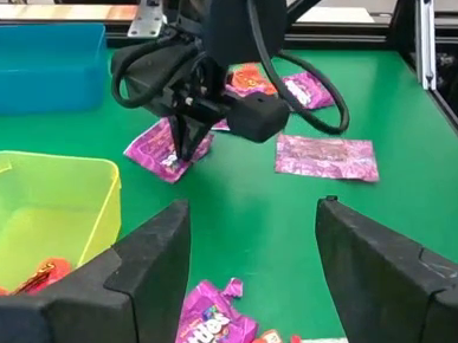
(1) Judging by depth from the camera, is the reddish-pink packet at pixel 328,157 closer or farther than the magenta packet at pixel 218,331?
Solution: farther
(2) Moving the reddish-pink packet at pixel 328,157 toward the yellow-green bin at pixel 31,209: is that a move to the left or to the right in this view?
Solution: left
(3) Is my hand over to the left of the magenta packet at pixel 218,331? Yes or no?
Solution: no
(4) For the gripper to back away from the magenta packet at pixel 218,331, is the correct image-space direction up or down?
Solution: up
